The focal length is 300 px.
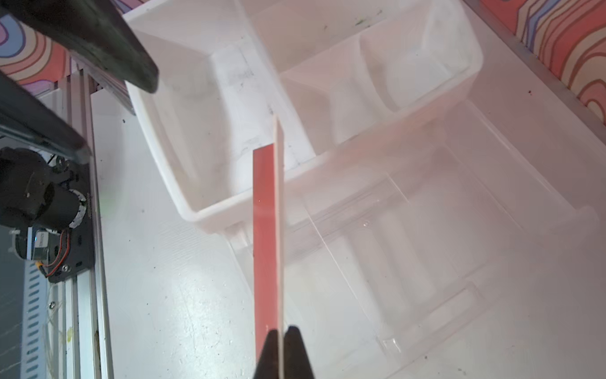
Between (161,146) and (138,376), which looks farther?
(138,376)

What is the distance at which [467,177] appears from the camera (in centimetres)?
42.1

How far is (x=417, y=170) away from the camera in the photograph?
43.3 centimetres

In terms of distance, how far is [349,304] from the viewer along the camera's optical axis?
385 mm

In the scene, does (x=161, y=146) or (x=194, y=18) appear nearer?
(x=161, y=146)

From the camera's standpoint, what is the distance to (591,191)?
396 millimetres

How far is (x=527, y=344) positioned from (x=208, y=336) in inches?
14.65

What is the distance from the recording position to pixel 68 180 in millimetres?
487

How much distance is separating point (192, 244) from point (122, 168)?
19.5 cm

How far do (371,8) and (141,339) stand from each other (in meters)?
0.460

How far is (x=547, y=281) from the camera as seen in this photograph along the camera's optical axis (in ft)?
1.208

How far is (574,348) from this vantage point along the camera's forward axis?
13.54 inches

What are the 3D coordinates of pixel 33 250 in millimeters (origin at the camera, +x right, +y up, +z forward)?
(-426, -90, 454)

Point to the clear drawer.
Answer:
(428,230)

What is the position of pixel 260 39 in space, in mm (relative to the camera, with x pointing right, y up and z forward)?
(-35, 112, 233)

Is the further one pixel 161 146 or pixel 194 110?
pixel 194 110

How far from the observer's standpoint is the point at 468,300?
37.1 cm

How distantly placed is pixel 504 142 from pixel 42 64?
2.711ft
